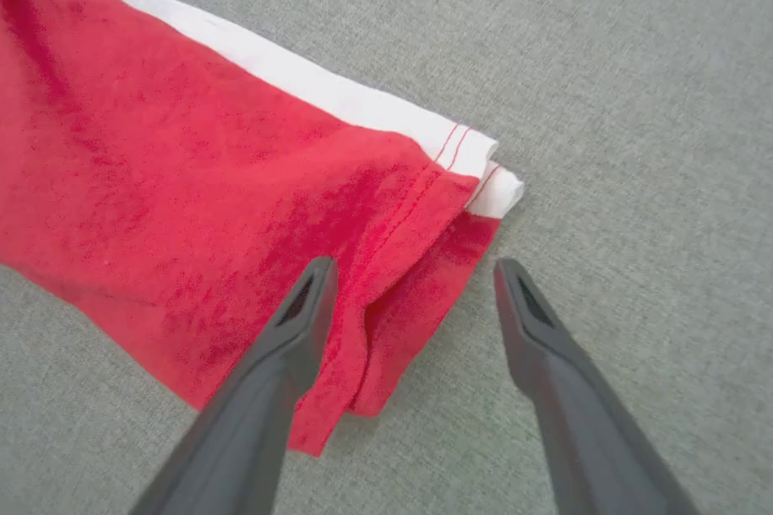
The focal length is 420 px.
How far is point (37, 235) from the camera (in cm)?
14.2
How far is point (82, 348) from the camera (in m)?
0.15
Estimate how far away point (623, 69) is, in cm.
18.3
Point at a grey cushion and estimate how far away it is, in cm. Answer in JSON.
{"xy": [709, 85], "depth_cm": 18.2}
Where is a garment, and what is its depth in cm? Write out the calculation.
Position in the image: (127, 149)
Edge pixels: (85, 313), (216, 18)
Size in pixels = sqrt((216 - 85)^2 + (313 - 18)^2) = 323 px
Physical size: about 12.7 cm
Depth = focal length * physical size / size in pixels = 420 * 12.7 / 323 = 16.5 cm
